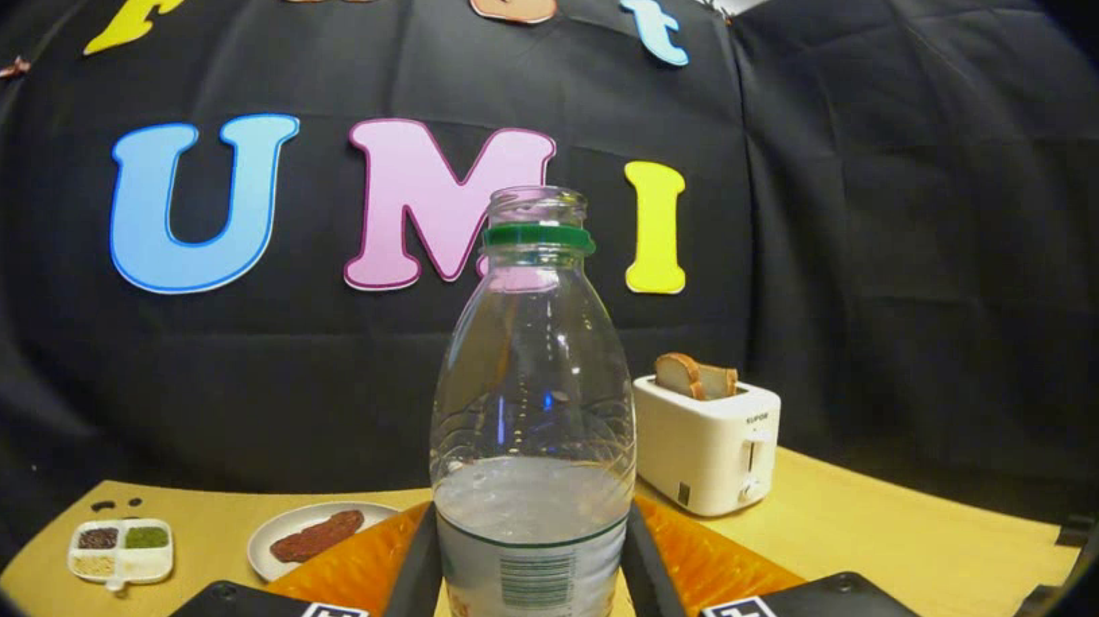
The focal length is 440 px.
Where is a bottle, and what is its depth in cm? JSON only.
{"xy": [536, 403], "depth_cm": 10.8}
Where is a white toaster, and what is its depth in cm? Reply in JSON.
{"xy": [704, 439], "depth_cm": 47.4}
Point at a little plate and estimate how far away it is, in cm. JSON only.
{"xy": [308, 513], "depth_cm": 44.2}
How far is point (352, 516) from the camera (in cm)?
44.8
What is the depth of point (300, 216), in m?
0.560
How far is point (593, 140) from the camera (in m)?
0.789
